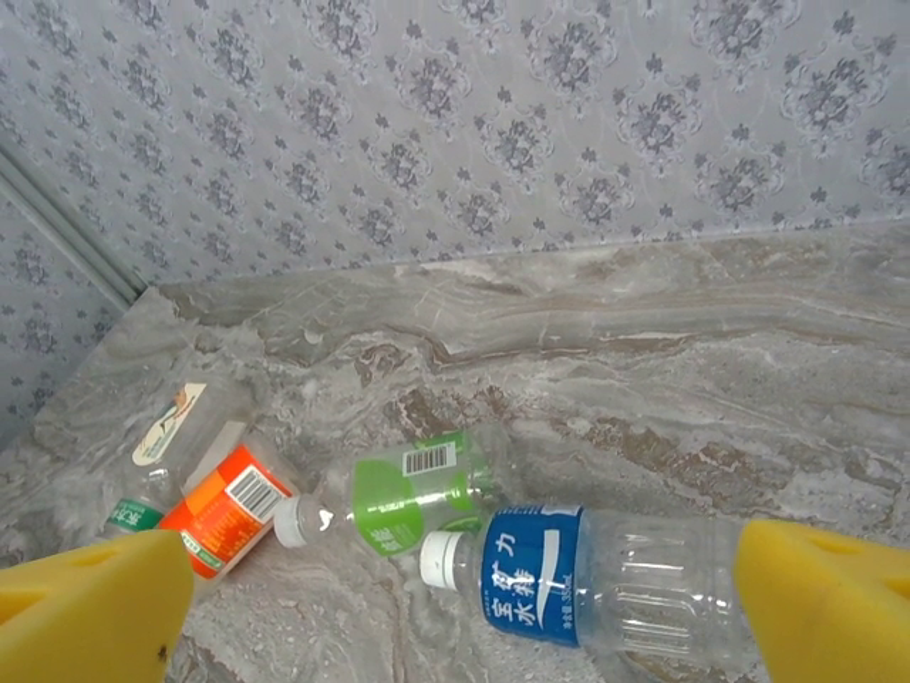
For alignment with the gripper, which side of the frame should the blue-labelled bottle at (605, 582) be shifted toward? left
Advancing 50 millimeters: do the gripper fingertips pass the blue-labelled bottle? no
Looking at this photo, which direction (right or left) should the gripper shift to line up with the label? right
